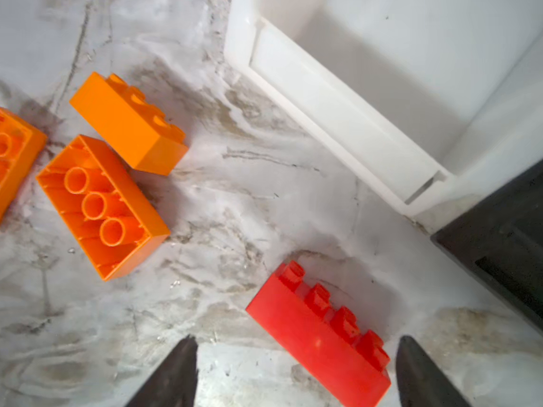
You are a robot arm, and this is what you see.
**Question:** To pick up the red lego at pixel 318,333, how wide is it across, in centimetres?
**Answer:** 3.0 centimetres.

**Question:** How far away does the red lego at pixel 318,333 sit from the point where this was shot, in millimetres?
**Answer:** 136 millimetres.

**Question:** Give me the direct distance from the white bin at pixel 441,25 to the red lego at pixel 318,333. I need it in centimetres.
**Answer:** 15.5 centimetres.

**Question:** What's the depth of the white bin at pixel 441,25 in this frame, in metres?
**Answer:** 0.167 metres.

